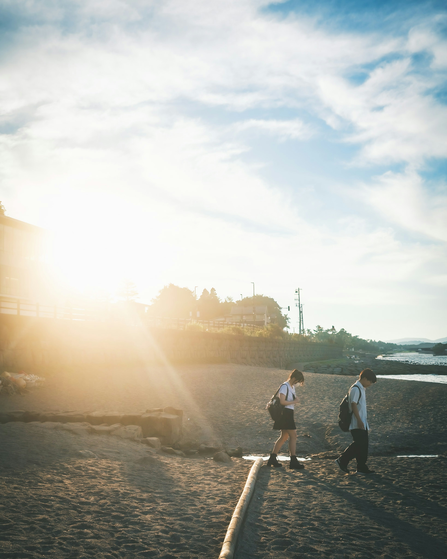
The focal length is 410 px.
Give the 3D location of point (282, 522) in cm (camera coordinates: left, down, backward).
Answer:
(-67, 276, -469)

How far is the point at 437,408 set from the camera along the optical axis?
1389 centimetres

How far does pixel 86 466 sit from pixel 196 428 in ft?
16.2

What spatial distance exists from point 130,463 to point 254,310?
207 feet

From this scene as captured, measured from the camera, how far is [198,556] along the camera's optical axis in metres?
3.79

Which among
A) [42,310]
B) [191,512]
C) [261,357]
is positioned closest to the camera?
[191,512]

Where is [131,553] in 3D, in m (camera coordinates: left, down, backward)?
(0.84, 2.49, -3.76)

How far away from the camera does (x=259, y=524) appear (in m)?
4.63

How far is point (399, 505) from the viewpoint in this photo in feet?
17.7

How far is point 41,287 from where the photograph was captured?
27.9 m

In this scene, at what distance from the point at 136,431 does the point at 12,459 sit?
294cm

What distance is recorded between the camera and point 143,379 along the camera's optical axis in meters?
18.0

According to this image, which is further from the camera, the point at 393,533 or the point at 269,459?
the point at 269,459

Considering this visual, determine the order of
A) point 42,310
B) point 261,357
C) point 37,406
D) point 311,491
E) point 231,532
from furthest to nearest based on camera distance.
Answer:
point 261,357
point 42,310
point 37,406
point 311,491
point 231,532

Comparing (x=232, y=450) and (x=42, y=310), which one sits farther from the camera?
(x=42, y=310)

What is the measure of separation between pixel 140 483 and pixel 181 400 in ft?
27.5

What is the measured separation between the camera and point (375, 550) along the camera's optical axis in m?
4.05

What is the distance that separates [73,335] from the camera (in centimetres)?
1936

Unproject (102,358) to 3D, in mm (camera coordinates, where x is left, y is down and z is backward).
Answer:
(5922, 3851, -20250)

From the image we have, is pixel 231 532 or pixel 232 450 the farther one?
pixel 232 450

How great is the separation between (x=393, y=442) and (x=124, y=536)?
7615mm

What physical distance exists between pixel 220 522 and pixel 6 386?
11598mm

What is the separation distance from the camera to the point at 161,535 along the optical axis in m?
4.19
